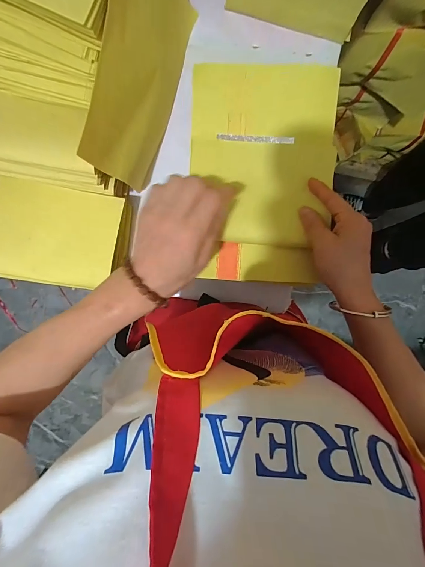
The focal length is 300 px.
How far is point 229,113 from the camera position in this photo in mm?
339

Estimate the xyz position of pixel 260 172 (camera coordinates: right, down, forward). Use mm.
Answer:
(54, -125, 338)

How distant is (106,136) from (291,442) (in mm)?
290

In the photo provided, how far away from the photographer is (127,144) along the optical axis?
1.042 feet

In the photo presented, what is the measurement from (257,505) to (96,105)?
1.000ft

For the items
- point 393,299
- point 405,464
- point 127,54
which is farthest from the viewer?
point 393,299

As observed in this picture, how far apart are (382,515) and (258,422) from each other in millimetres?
70

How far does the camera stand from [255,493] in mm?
151

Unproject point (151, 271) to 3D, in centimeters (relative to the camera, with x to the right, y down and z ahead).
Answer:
(-5.3, -1.0, 26.2)

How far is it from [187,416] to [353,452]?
92 millimetres

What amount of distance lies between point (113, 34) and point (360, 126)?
806 mm

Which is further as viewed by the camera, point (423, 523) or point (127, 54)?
point (127, 54)

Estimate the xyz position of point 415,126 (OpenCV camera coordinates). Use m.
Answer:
(0.563, -0.435, 0.830)

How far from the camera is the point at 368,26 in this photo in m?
0.504

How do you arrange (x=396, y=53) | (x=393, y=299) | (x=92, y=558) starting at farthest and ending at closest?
1. (x=393, y=299)
2. (x=396, y=53)
3. (x=92, y=558)

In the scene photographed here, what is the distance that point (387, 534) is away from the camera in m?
0.140

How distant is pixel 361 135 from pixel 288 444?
0.931 meters

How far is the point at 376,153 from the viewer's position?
3.690ft

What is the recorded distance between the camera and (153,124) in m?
0.358

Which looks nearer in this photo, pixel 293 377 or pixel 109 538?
pixel 109 538

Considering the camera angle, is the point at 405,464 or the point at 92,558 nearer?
the point at 92,558

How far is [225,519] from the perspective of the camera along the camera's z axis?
0.471 ft

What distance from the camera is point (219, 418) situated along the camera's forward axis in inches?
6.74
